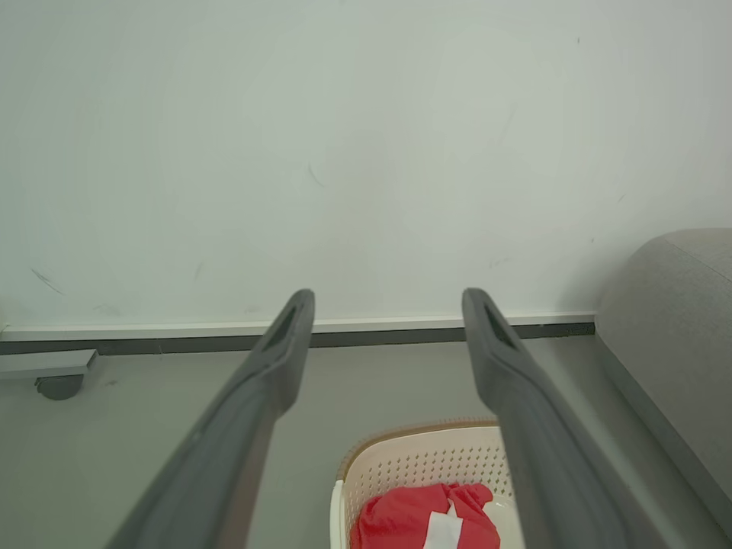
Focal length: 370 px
What distance separates point 681,406 from the camera, in cm? Answer in a sentence.

As far as I can tell, point 681,406 is 50.0 cm from the camera.

What distance separates point 27,375 from the camera, in cm? Answer in a sentence.

As far as I can tell, point 27,375 is 57.8 cm from the camera.

What distance separates point 379,333 from the camera, in cm? Answer in a sentence.

As far as I can tell, point 379,333 is 77.3 cm from the camera.

What distance separates point 418,90 from the camera, in cm? Answer in a sentence.

As far as I can tell, point 418,90 is 55.5 cm from the camera.

What distance separates point 431,470 from the camera, in cm? Answer in a sentence.

As far as I can tell, point 431,470 is 48.8 cm from the camera.

What distance separates point 283,213 from the camera, in cm? Answer in a sentence.

As far as I can tell, point 283,213 is 62.4 cm from the camera.

I want to know how far point 145,333 is from the camera. Give it in cm. Answer in a sentence.

Seen from the camera, point 145,333 lies at a depth of 68.5 cm.

What distance separates point 283,213 from point 379,333, in cm? Answer in a sentence.

Measured in 3D, the distance from point 283,213 to point 379,333 is 31.4 cm.

